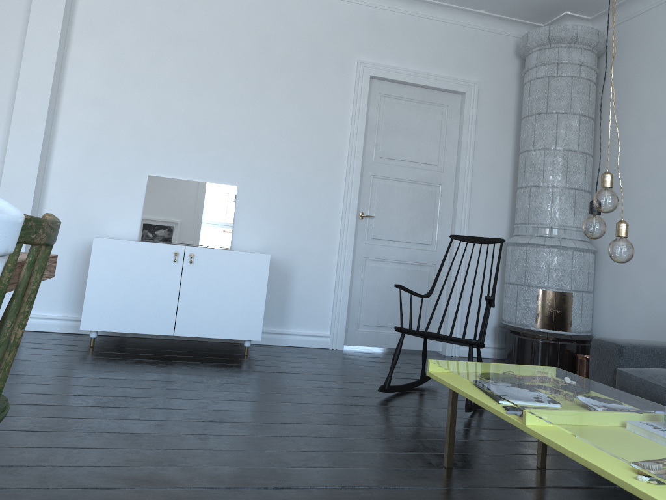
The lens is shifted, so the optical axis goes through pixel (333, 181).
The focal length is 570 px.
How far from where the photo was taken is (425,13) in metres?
5.23

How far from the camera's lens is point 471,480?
216cm

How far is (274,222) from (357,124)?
3.64 feet

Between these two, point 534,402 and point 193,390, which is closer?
point 193,390

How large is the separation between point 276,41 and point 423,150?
1610 millimetres

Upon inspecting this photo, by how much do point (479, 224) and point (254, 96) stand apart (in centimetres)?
230

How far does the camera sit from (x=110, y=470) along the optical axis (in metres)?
1.93

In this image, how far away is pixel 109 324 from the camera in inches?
150

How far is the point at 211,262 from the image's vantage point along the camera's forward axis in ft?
13.2

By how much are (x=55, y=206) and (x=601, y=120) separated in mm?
4552

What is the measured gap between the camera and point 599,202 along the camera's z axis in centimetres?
181

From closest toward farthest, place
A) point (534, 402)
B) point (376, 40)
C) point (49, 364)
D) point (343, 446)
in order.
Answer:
point (343, 446), point (49, 364), point (376, 40), point (534, 402)

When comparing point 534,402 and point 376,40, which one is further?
point 534,402

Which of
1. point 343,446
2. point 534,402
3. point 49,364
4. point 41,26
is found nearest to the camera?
point 343,446

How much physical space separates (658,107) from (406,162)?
2.02 m

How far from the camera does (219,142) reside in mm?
4661

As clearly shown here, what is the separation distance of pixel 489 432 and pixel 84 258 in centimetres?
312

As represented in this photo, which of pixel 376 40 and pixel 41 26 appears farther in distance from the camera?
pixel 376 40

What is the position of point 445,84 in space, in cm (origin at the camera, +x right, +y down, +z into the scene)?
(102, -88, 519)

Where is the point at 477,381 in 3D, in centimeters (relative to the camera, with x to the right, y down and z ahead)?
(190, 263, 754)

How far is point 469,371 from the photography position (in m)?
7.55

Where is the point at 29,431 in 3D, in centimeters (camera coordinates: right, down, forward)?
(-117, 96, 220)

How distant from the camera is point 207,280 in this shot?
3999mm
